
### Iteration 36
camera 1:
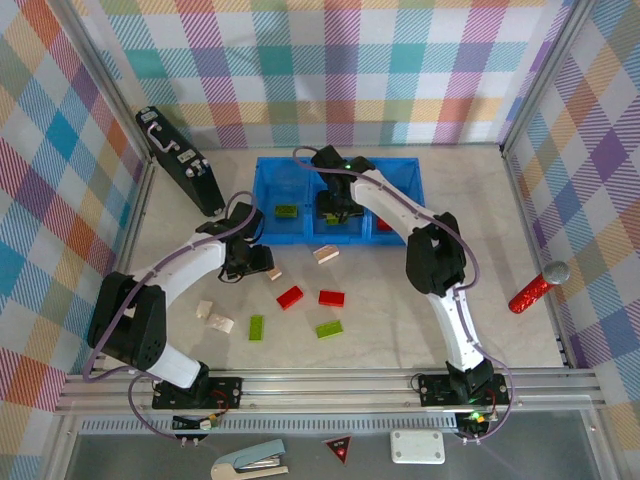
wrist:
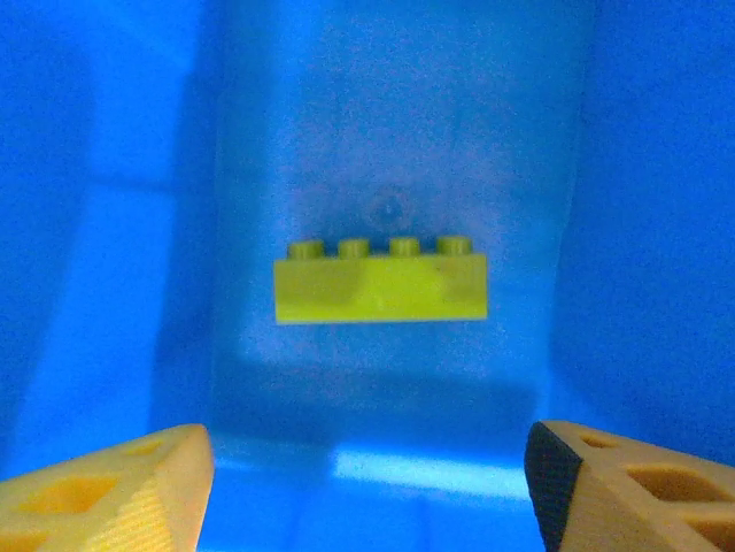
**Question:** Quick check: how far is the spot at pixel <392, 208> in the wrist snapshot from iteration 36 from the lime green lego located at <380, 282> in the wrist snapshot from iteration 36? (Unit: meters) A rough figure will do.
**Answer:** 0.04


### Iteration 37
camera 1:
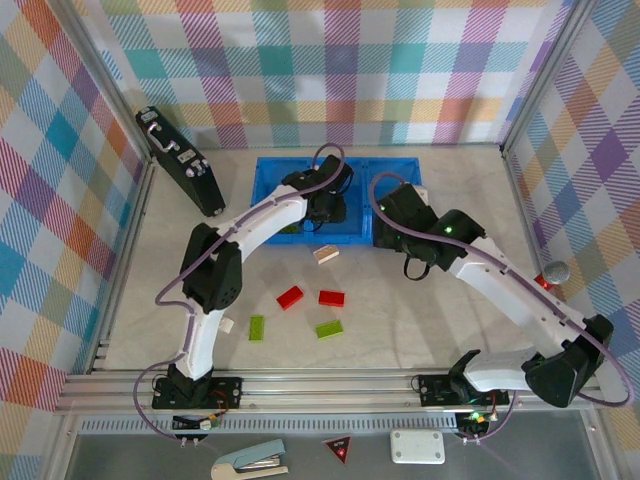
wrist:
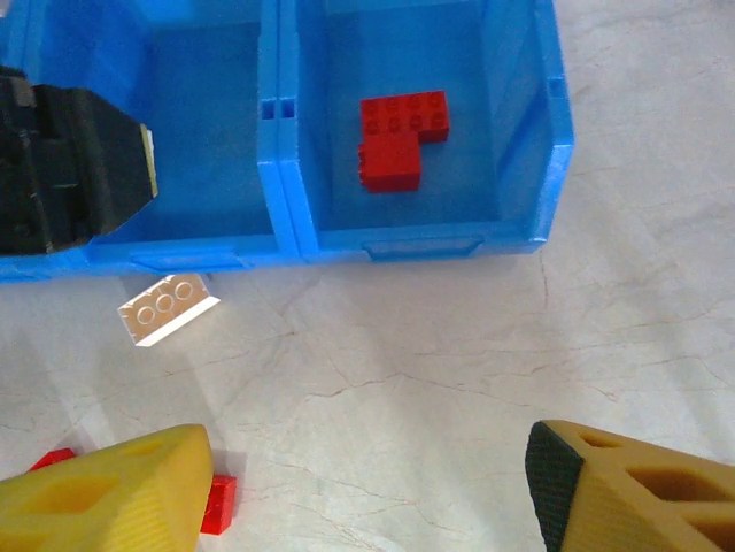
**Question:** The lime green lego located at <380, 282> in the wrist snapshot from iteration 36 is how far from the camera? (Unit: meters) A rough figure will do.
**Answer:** 0.14


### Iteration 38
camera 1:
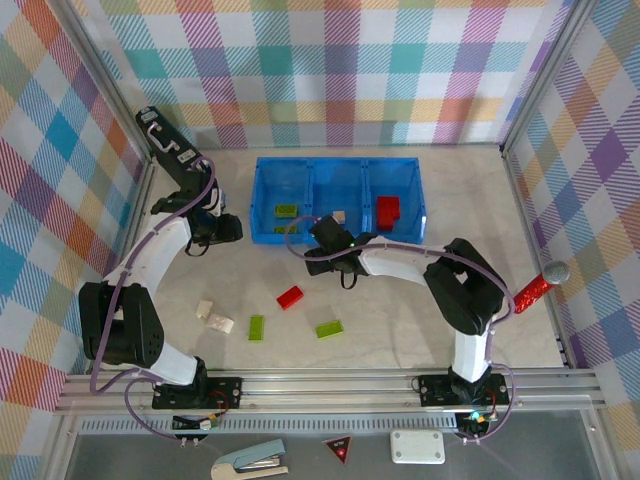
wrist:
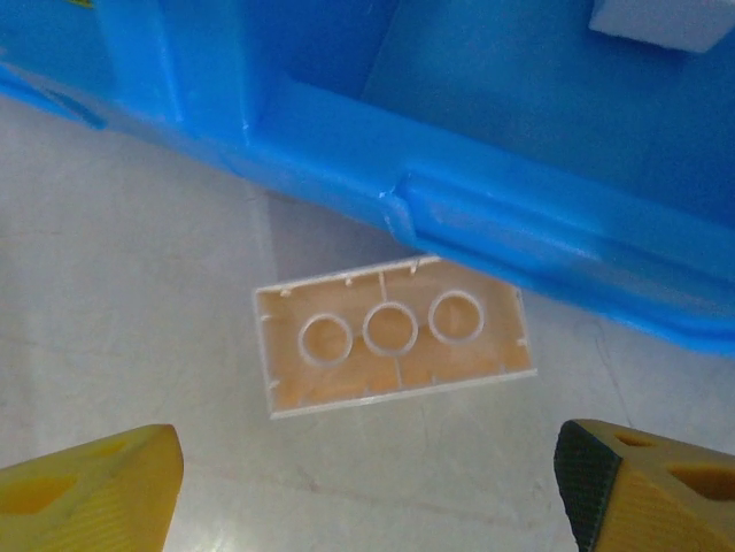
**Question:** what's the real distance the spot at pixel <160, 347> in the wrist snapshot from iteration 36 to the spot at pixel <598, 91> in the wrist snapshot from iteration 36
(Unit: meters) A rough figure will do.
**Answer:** 0.16

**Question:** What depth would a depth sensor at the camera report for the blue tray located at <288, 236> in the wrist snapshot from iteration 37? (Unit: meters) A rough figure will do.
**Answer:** 0.27

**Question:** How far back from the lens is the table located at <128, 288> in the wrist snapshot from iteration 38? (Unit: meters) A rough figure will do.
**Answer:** 0.14

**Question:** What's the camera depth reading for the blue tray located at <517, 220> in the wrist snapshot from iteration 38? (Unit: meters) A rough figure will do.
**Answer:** 0.08

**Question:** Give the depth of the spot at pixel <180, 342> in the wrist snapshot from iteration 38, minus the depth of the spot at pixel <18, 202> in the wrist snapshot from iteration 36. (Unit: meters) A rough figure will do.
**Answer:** 0.05

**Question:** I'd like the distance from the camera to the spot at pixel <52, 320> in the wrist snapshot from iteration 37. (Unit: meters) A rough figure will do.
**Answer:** 0.35

